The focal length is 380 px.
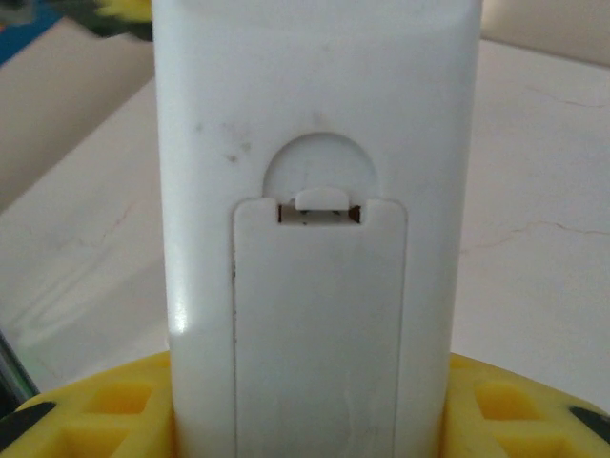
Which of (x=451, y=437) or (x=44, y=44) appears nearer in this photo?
(x=451, y=437)

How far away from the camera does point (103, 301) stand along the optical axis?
45.5 cm

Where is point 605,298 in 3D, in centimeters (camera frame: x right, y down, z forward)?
(27.2, 6.2, 33.4)

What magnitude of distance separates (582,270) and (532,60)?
291mm

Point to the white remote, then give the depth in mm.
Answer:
[315, 143], 56 mm

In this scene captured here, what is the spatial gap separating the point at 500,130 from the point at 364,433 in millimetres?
469

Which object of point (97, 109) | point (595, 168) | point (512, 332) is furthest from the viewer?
point (97, 109)

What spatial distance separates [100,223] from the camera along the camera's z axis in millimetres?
519

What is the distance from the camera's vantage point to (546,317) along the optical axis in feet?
1.106

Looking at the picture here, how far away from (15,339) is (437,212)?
22.30 inches

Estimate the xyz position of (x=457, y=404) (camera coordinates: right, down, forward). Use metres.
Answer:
(0.027, 0.030, 0.064)

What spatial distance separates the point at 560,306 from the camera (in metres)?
0.339

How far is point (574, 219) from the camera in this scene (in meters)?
0.374

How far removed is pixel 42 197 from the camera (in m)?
0.577

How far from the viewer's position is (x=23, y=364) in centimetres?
43.8

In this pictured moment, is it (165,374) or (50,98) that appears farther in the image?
(50,98)

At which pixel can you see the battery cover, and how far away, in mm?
(319,325), 58 mm

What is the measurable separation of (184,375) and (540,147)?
1.562ft

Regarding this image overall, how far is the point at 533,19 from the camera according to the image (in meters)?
0.484
